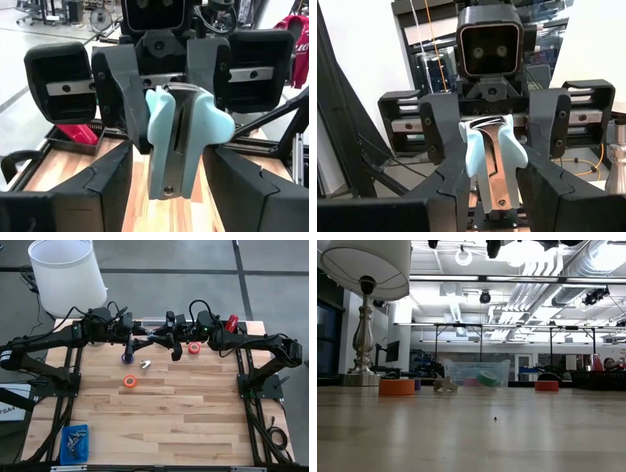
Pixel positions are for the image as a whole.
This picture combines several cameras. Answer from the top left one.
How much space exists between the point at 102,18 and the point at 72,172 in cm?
497.3

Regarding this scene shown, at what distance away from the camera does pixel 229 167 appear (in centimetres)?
7.9

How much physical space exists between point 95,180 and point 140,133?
31mm

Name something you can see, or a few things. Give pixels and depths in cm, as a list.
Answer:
- staple remover [183,138]: 8.6 cm

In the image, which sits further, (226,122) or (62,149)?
(62,149)

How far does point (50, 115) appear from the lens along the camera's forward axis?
0.531ft

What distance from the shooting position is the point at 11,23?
15.258ft

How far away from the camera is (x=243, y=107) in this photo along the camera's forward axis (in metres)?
0.172

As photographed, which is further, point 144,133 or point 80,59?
point 80,59

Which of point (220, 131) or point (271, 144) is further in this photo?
point (271, 144)

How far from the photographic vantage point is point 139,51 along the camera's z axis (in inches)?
6.41

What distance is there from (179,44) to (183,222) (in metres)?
0.435

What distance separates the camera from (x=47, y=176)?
53.2cm

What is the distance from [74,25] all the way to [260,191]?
5897mm

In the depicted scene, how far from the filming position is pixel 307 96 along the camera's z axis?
1.985 feet

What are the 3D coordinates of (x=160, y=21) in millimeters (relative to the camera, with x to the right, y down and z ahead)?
(4, -77, 168)

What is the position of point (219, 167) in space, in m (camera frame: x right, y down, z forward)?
(0.027, 0.022, 0.087)

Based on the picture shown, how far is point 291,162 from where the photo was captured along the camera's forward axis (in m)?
0.672
